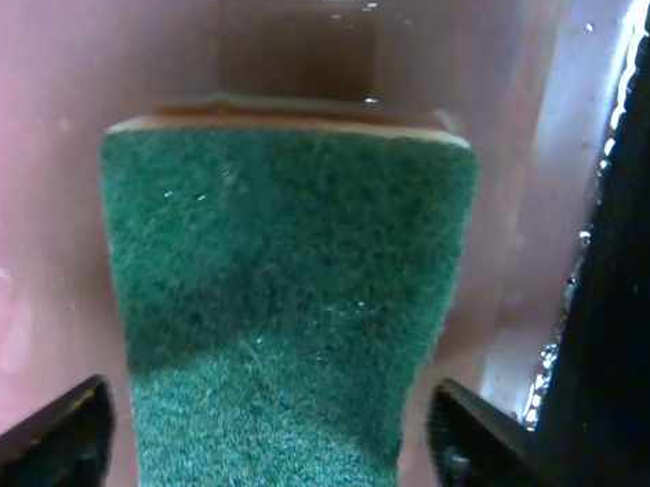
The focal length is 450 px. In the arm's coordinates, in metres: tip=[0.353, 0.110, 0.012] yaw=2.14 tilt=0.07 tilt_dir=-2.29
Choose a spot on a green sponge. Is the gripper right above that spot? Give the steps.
Green sponge: pixel (287, 229)
Where the gripper would land: (268, 401)
Error right in the image ≈ 0.003 m
Error up in the image ≈ 0.043 m
Image right, in the arm's axes = (cos(yaw), sin(yaw)) = (cos(2.14), sin(2.14)) = (-0.539, 0.842)
Image up, in the arm's axes = (-sin(yaw), cos(yaw)) = (-0.842, -0.539)
Move = error right * image right + error up * image up = 0.003 * (-0.539, 0.842) + 0.043 * (-0.842, -0.539) = (-0.038, -0.021) m
Goal = tip + move = (0.353, 0.110) + (-0.038, -0.021) = (0.315, 0.089) m
Distance to move = sqrt((-0.038)^2 + (-0.021)^2) = 0.043 m
Lined up (within 0.02 m)? 0.043 >= 0.02, so no
